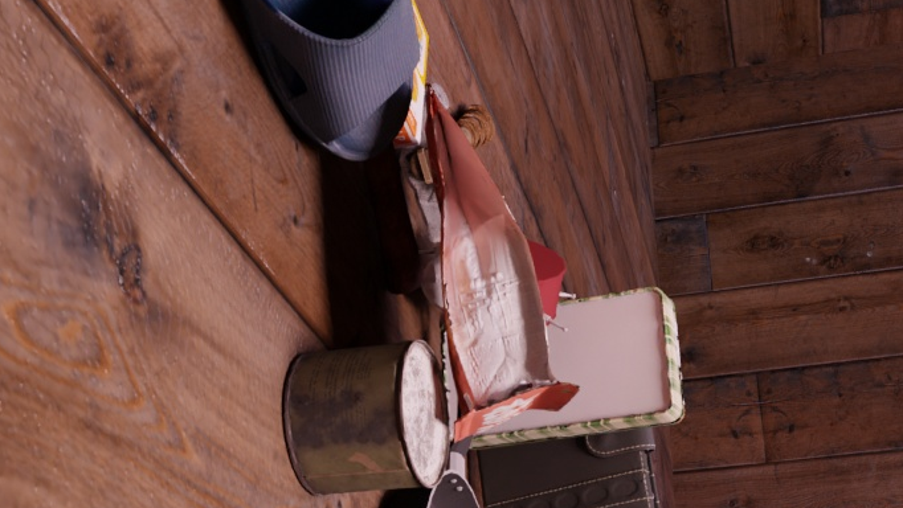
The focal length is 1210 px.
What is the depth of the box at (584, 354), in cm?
103.6
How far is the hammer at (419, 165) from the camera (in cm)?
109.6
